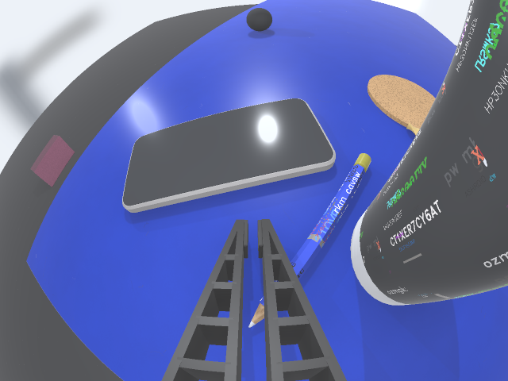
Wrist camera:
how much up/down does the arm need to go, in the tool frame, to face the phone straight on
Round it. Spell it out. up: two centimetres
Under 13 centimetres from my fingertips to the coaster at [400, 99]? nope
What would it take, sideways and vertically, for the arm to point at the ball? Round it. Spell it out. right: one centimetre and up: seventeen centimetres
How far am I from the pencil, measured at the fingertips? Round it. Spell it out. four centimetres
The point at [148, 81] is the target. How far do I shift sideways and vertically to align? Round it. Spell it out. left: fourteen centimetres and up: eight centimetres
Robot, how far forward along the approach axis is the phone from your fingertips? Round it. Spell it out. four centimetres
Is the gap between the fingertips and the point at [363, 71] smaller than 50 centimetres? yep
